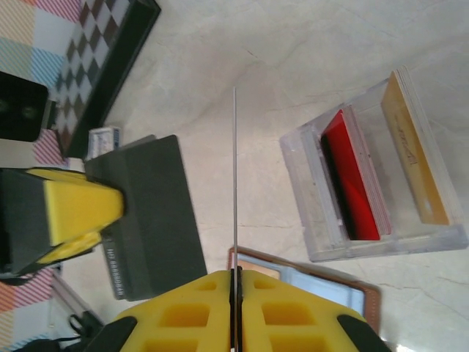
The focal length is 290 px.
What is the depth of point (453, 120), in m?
0.200
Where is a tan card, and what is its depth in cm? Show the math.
Location: (427, 197)
Endpoints: (387, 87), (436, 224)
Apparent size = √((436 - 387)² + (224 - 87)²) = 145 px
Physical size ≈ 8.4 cm
Depth = focal length · physical size / apparent size = 290 · 8.4 / 145 = 16.8 cm
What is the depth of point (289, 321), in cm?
7.1
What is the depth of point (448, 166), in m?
0.201
